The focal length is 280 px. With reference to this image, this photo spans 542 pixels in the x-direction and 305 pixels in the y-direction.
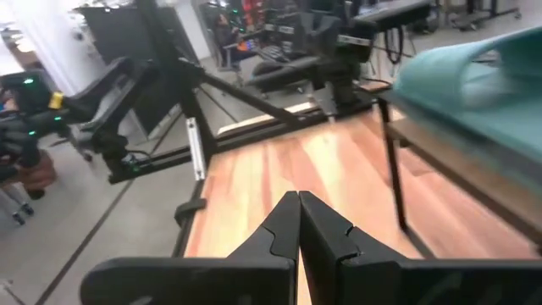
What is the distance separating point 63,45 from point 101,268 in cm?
432.3

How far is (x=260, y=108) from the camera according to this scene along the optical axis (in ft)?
2.128

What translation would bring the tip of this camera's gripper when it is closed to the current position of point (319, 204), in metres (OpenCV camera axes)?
(0.005, -0.002, -0.018)

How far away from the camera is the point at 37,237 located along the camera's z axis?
7.468 feet

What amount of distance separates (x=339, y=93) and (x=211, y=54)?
4427mm

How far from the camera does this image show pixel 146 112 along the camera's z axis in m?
3.536

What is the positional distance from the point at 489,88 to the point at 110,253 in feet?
7.111

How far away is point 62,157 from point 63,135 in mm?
4460

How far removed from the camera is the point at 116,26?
3.264 m

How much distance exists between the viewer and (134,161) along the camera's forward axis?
0.721 metres

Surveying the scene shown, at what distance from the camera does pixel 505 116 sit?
18.0 cm

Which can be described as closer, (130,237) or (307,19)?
(307,19)

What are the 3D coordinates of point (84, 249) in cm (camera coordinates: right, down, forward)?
(-134.4, 68.3, 195.1)

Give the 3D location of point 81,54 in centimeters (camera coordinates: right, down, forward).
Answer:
(-240.9, -126.3, 344.9)

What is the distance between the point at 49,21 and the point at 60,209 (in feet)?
7.245

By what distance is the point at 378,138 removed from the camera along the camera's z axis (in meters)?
0.539

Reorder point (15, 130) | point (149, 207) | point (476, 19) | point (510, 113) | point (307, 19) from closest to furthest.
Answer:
point (510, 113) → point (307, 19) → point (15, 130) → point (149, 207) → point (476, 19)

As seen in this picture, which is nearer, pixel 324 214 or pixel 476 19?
pixel 324 214

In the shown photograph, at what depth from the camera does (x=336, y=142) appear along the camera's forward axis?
0.569 meters

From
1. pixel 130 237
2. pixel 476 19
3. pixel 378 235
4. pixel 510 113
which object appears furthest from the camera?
pixel 476 19

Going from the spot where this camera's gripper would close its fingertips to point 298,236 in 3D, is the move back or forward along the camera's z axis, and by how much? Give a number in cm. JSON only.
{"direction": "back", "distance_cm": 4.0}

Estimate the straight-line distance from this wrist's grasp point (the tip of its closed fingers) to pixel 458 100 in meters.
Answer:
0.146

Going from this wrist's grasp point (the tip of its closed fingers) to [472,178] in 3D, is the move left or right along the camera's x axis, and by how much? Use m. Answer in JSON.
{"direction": "right", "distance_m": 0.116}

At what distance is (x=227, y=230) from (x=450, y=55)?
35.9cm

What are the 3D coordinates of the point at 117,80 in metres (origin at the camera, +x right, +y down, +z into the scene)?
(-0.386, -0.185, 0.682)

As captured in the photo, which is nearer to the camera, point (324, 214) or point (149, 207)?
point (324, 214)

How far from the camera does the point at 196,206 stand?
0.498 m
